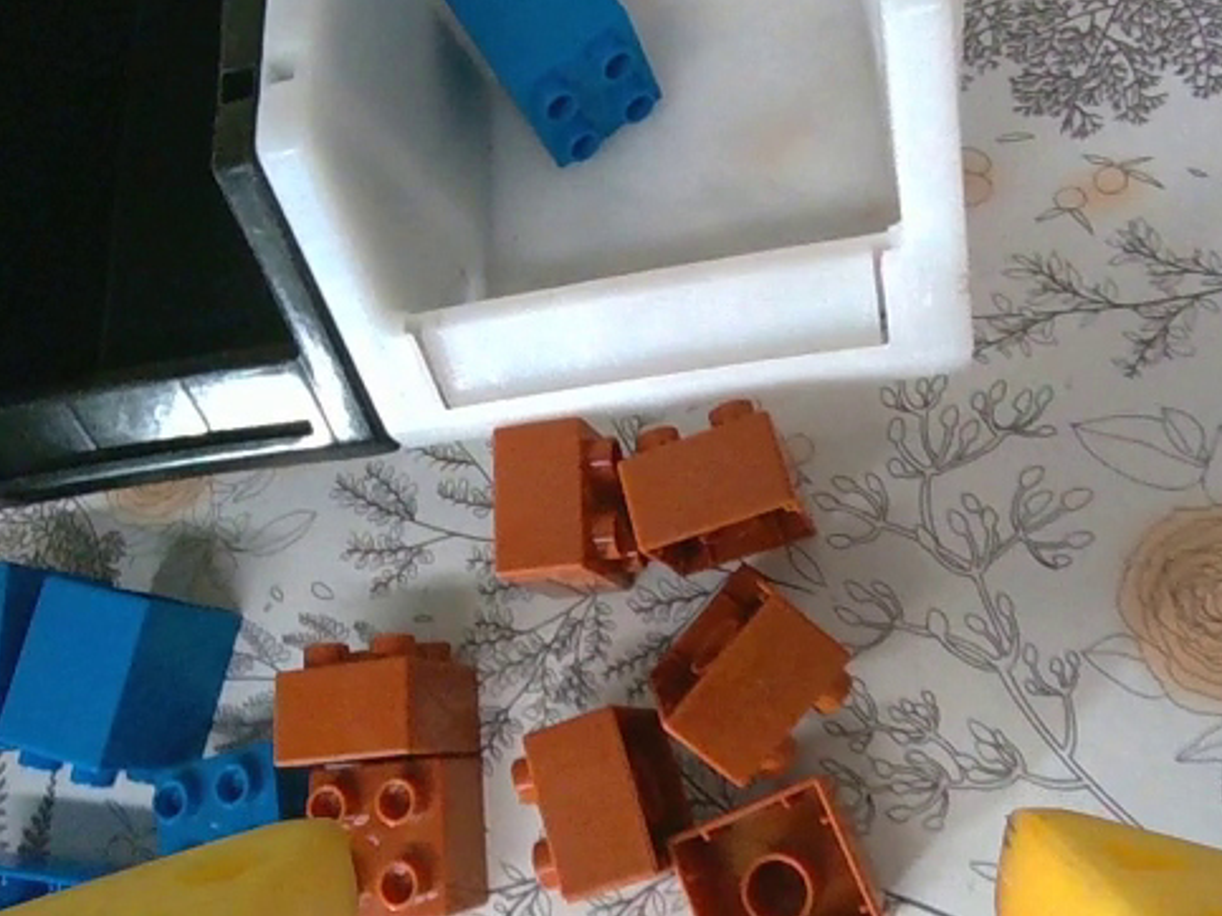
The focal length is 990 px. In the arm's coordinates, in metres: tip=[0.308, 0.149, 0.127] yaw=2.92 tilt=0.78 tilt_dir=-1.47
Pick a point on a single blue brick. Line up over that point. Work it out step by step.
Single blue brick: pixel (552, 41)
Spot straight below the gripper: (825, 827)
Gap right in the picture ≈ -0.047 m
Gap up in the picture ≈ 0.167 m
Picture right, in the arm's axes = (cos(yaw), sin(yaw)) = (cos(2.92), sin(2.92)) = (-0.976, 0.220)
Picture up, in the arm's axes = (-sin(yaw), cos(yaw)) = (-0.220, -0.976)
Move = gap right × picture right + gap up × picture up = -0.047 × (-0.976, 0.220) + 0.167 × (-0.220, -0.976) = (0.009, -0.173) m
New position = tip + move = (0.308, 0.149) + (0.009, -0.173) = (0.317, -0.024) m
Length of the move = √(0.009² + (-0.173)²) = 0.173 m
Lined up to begin with (within 0.02 m)? 0.173 ≥ 0.02, so no
